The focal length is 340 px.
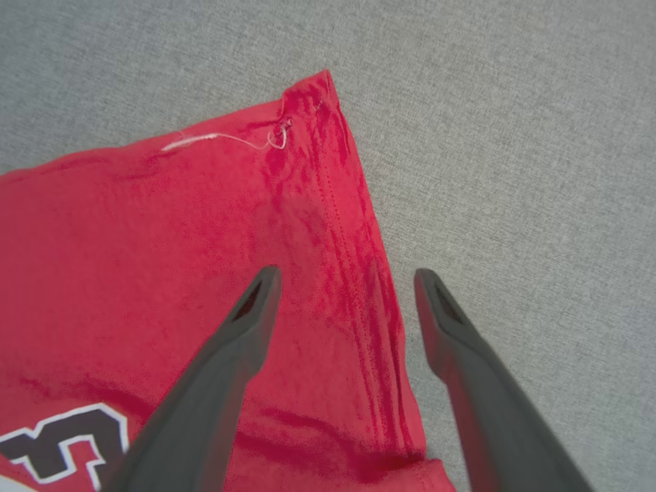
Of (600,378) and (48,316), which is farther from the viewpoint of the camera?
(600,378)

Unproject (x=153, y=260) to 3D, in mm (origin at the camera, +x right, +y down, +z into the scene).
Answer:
(-86, 7, 165)

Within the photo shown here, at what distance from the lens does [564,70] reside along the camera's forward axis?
0.580 ft

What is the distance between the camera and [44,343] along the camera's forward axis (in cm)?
16.4

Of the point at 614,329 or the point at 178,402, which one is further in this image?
the point at 614,329

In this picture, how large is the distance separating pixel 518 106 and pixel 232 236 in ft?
0.54

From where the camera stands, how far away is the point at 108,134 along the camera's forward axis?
0.532 feet

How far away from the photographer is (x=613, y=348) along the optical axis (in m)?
0.18

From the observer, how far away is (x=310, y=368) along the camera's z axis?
0.564 ft

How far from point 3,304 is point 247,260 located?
0.407 feet

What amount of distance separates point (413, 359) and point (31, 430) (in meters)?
0.20

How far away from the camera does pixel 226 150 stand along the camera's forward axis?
164 millimetres

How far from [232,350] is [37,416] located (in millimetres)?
165

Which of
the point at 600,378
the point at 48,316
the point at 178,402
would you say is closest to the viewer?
the point at 178,402

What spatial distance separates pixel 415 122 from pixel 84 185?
0.17 metres

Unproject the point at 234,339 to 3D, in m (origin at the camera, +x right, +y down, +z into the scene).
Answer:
(-0.022, 0.021, 0.077)

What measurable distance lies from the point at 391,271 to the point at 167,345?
0.389 feet

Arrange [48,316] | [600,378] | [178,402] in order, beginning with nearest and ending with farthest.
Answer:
[178,402]
[48,316]
[600,378]

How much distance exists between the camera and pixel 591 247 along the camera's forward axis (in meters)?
0.18

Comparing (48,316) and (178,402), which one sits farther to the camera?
(48,316)

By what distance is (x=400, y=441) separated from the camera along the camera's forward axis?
17.6cm

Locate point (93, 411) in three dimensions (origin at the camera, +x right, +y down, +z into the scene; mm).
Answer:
(-115, 81, 162)

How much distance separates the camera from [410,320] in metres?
0.17
